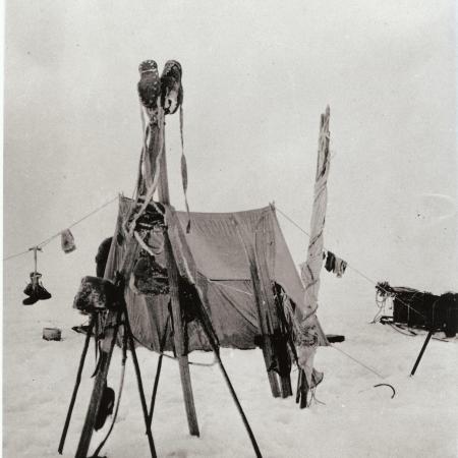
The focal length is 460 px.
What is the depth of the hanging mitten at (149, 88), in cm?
297.1
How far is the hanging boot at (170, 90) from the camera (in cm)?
305.9
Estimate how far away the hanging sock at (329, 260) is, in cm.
632.4
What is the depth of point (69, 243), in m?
4.270
